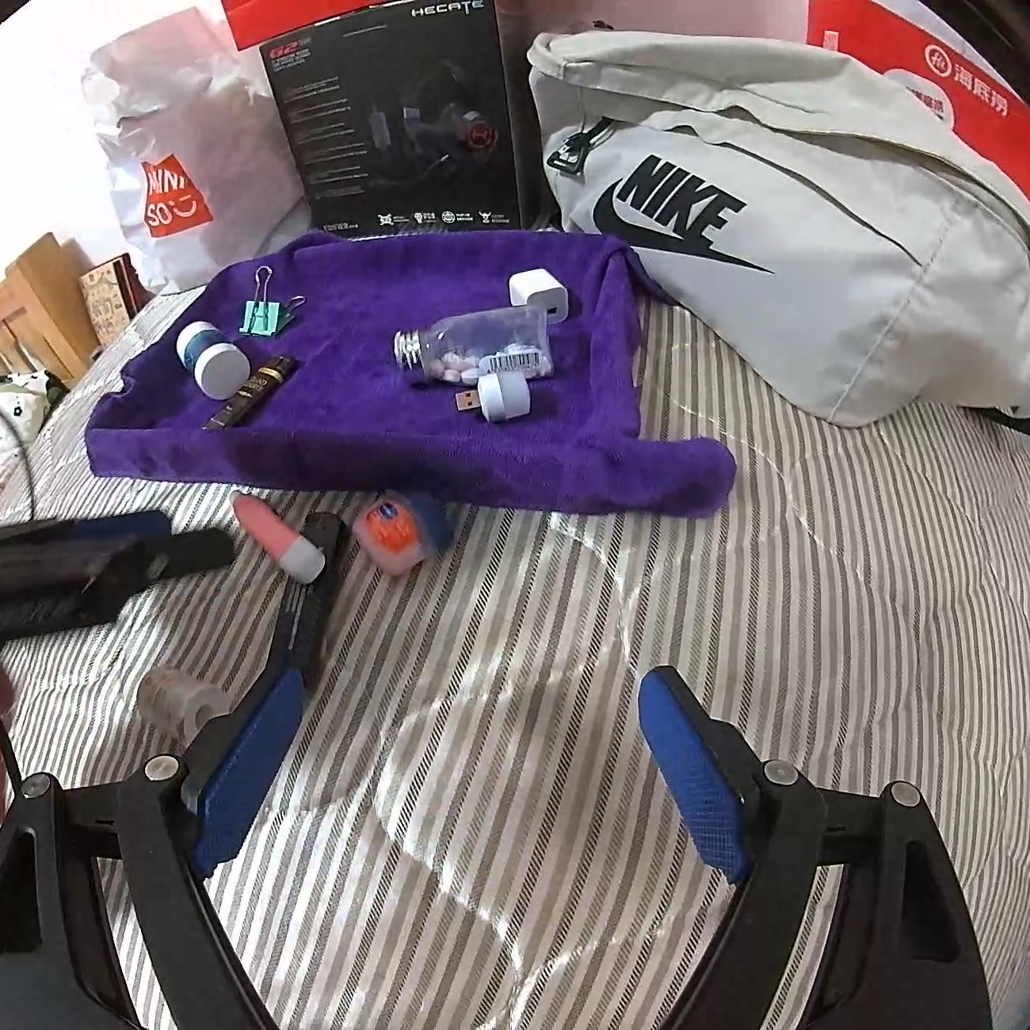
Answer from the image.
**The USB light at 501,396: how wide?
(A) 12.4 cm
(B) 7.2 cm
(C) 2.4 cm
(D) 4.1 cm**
(C) 2.4 cm

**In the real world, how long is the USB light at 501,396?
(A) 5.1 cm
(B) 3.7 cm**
(B) 3.7 cm

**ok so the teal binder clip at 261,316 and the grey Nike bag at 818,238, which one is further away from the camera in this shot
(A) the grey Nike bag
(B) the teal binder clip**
(B) the teal binder clip

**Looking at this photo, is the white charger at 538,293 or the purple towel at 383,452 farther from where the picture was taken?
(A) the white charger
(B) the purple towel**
(A) the white charger

